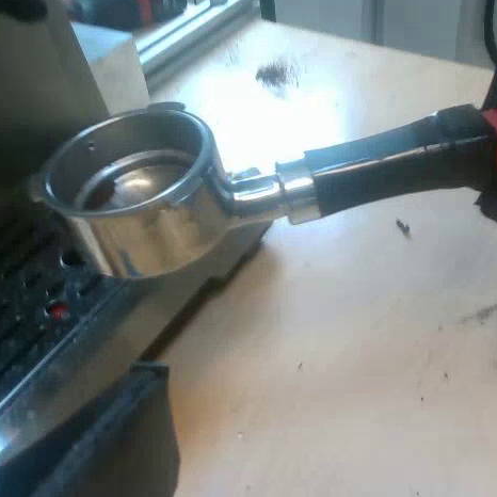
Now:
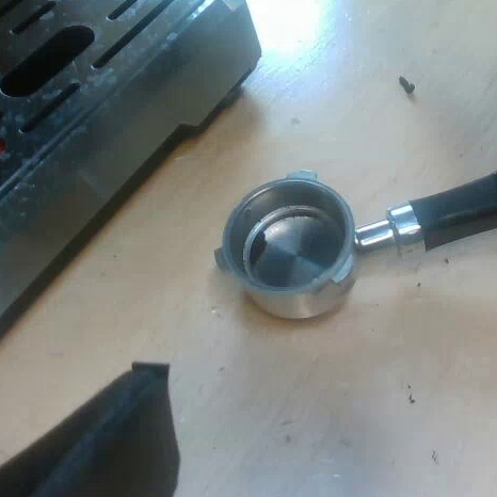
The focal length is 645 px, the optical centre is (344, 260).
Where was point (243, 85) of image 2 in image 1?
[263, 239]
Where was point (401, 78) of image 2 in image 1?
[397, 221]
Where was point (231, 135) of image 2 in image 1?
[253, 281]
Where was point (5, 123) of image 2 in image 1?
[66, 289]
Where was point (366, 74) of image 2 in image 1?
[367, 219]
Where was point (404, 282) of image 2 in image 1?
[408, 397]
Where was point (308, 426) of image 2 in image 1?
out of view
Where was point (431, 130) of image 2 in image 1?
[426, 261]
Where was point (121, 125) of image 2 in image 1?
[159, 282]
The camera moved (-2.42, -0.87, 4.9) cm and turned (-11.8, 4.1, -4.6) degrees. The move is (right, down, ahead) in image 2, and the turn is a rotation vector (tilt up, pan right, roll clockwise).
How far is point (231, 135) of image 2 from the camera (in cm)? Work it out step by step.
Match in image 1: (253, 281)
Lens distortion: small
Without the rotation = (253, 281) rotated by (11.8, -4.1, 4.6) degrees = (207, 137)
Shift in x = 207 - 231 = -24 px
Pixels from centre = 207 - 344 = -137 px
Depth = (focal length × move right - pixels from centre × move ahead) / shift = (645 × (-2.42) - (-137) × 4.9) / (-24) = (-1560.9 - (-671.3)) / (-24) = -889.6 / (-24) = 37.1 cm
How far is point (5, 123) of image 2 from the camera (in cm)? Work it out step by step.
Match in image 1: (66, 289)
Lens distortion: small
Without the rotation = (66, 289) rotated by (11.8, -4.1, 4.6) degrees = (8, 128)
Shift in y = 128 - 123 = 5 px, too small to triangulate
Depth by eye ≈ 28.4 cm
